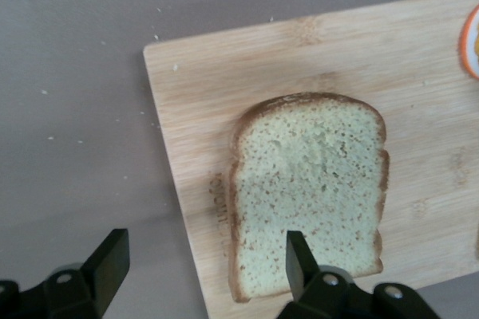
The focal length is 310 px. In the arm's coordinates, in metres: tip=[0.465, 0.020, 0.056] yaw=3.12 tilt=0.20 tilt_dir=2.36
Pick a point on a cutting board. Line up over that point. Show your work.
Cutting board: at (389, 56)
Going straight down, the gripper lands at: (203, 198)
Offset right in the image ≈ 0.125 m
Offset up in the image ≈ 0.094 m
Image right, in the arm's axes = (cos(yaw), sin(yaw)) = (cos(3.12), sin(3.12)) = (-1.000, 0.022)
Image up, in the arm's axes = (-sin(yaw), cos(yaw)) = (-0.022, -1.000)
Move = offset right · image right + offset up · image up = 0.125 · (-1.000, 0.022) + 0.094 · (-0.022, -1.000) = (-0.127, -0.091) m
New position = tip + move = (0.465, 0.020) + (-0.127, -0.091) = (0.338, -0.071) m
Distance to move = √((-0.127)² + (-0.091)²) = 0.156 m
Already lined up (within 0.02 m)? 0.156 ≥ 0.02, so no
